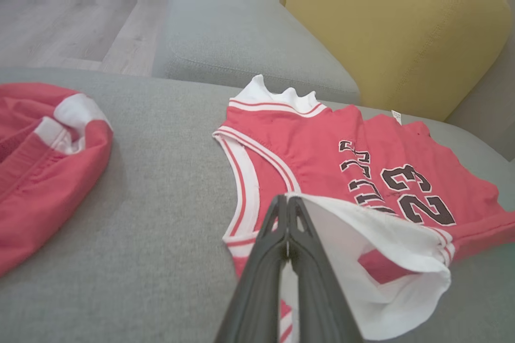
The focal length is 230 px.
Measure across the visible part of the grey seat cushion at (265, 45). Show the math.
Actual span ≈ 49.2 cm
Opposite edges: (163, 31), (330, 54)
Apparent span = sqrt((330 - 163)^2 + (54 - 31)^2) = 169 px
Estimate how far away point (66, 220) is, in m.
0.159
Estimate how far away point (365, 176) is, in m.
0.292
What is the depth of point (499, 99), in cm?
66.8
